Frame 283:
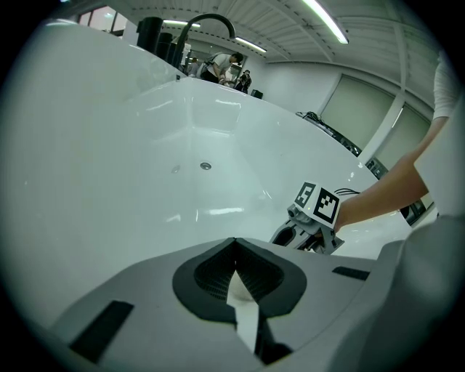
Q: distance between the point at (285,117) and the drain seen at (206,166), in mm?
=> 585 mm
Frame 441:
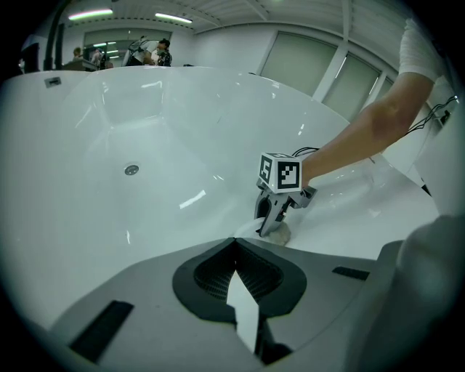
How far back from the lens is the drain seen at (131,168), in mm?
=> 393 mm
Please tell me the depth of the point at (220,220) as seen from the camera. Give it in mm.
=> 386 mm
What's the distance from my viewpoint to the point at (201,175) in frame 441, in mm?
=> 492 mm
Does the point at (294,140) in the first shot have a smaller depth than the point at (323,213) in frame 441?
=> no
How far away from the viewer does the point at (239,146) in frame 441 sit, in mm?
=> 429 mm
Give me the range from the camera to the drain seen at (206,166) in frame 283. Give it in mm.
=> 641 mm
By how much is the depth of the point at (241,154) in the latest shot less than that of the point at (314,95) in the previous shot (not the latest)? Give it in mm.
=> 1750 mm
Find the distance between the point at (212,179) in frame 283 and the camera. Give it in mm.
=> 585 mm
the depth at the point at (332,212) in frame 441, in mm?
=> 271 mm
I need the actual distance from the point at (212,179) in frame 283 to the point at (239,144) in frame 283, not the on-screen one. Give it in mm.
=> 514 mm
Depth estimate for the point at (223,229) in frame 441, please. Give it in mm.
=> 369 mm
